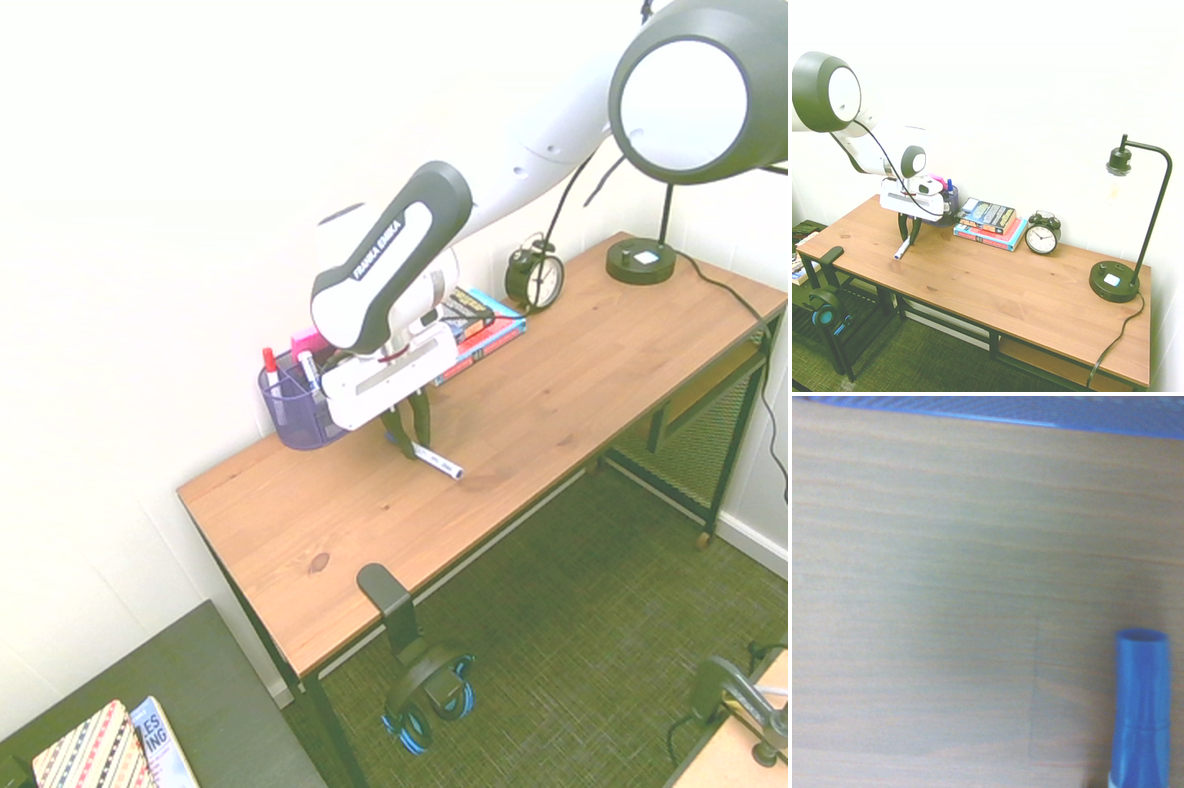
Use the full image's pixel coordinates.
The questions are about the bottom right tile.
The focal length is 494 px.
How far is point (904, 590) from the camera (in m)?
0.133
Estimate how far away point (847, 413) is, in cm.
12.3
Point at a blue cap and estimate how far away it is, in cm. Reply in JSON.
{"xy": [1141, 706], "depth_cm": 12.9}
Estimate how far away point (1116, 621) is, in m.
0.134
